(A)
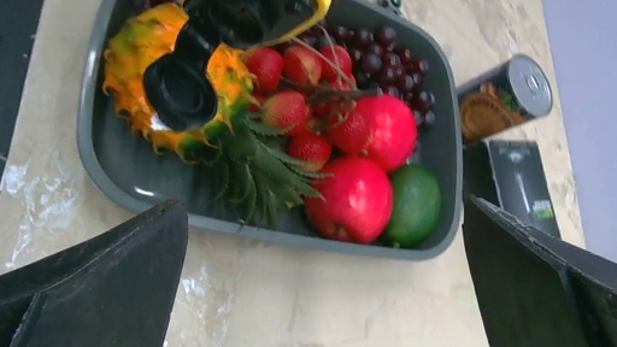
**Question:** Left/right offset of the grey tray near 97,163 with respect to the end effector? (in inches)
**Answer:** left 5.9 inches

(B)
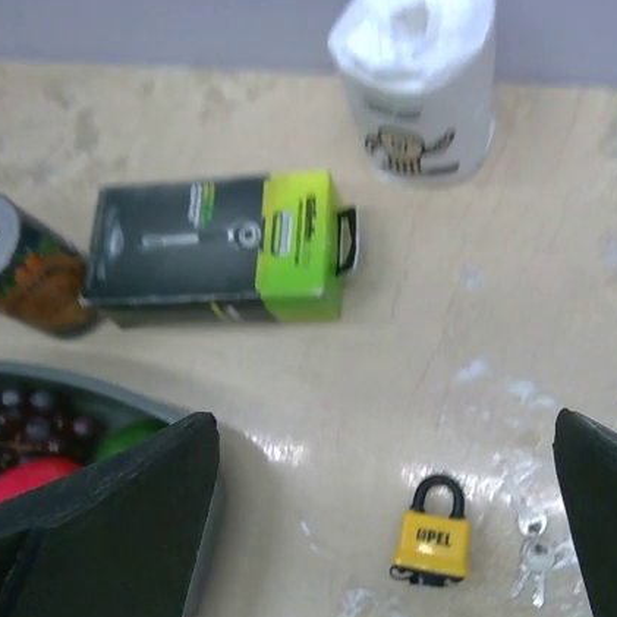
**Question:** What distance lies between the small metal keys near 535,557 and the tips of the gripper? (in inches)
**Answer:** approximately 10.6 inches

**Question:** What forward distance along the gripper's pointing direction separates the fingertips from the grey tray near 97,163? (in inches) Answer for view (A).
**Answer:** approximately 4.3 inches

